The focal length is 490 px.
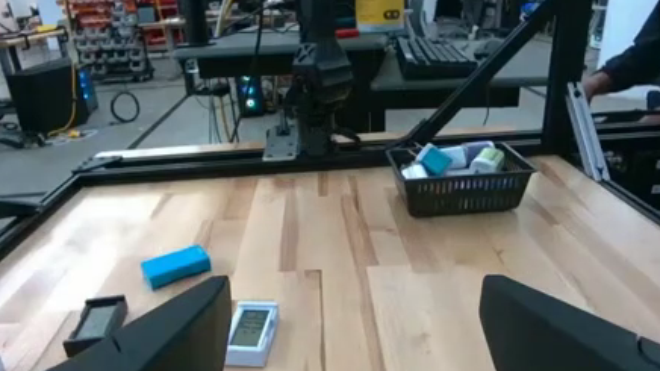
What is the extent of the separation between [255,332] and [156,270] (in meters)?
0.147

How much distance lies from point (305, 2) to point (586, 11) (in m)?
0.379

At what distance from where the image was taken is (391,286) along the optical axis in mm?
447

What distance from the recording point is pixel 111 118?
428.6cm

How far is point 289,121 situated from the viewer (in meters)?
0.844

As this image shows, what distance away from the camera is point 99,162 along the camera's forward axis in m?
0.782

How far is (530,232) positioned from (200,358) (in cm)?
50.6

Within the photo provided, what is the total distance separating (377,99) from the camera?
1057 millimetres

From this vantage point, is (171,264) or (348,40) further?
(348,40)

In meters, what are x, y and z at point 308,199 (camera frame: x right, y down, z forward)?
(-0.029, 0.018, 0.641)

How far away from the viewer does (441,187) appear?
0.554 metres

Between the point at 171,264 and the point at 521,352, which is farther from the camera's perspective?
the point at 171,264

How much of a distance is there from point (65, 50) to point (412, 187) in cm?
489.7

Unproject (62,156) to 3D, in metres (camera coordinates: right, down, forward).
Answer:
(-2.036, -0.218, 3.669)

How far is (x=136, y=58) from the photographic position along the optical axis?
460.5 centimetres

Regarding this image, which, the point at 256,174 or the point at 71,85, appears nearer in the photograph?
the point at 256,174

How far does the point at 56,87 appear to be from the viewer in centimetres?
388.7
